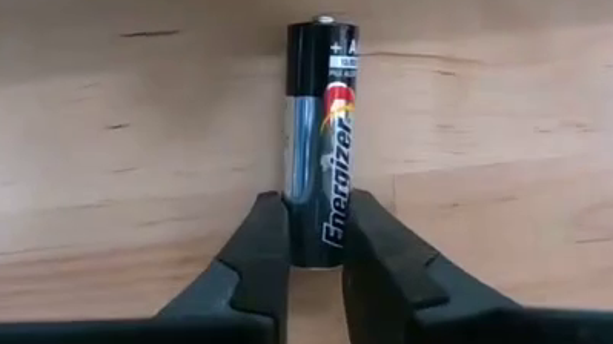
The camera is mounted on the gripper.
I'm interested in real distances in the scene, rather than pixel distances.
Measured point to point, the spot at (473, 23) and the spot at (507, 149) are 3 centimetres apart.
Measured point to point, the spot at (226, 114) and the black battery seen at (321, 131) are 2 centimetres apart.
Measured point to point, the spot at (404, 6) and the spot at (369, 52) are 1 centimetre apart.
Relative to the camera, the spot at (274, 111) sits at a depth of 10 centimetres.
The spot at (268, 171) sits 10 centimetres from the camera.
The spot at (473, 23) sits 10 centimetres from the camera.
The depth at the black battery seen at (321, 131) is 9 centimetres.
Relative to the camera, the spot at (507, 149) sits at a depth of 11 centimetres.
